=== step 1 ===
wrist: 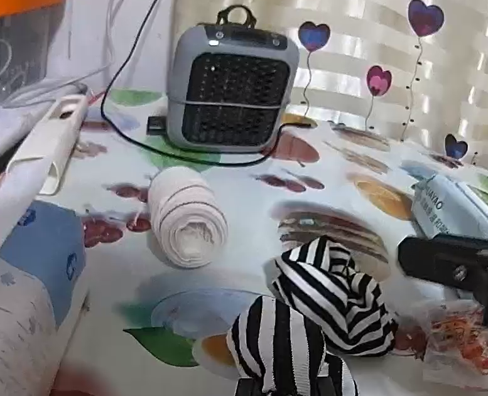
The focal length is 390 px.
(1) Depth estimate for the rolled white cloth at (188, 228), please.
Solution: Roughly 23.1 cm.
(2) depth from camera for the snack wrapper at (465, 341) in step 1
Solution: The depth is 20.7 cm.
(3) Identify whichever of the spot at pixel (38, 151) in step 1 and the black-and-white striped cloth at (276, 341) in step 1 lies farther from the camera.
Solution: The spot at pixel (38, 151) in step 1 is the farther one.
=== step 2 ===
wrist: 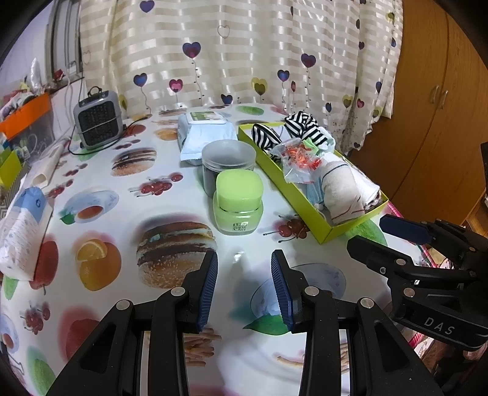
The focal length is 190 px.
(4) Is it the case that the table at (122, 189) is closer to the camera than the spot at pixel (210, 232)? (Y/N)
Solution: N
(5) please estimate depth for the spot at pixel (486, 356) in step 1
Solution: Roughly 19.6 cm from the viewpoint.
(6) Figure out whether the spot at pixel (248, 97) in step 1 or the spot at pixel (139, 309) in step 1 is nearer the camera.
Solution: The spot at pixel (139, 309) in step 1 is closer.
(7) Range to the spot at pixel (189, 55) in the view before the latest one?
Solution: I'd estimate 33.2 cm.
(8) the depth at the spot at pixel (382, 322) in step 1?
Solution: About 20.7 cm.
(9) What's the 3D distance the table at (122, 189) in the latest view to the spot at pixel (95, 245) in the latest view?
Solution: About 10.7 cm, straight-line.
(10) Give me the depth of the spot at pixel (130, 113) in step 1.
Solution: It's about 47.1 cm away.
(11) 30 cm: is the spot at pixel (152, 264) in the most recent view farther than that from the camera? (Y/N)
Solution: N
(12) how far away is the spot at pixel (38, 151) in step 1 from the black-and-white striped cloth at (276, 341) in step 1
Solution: Approximately 25.8 cm.
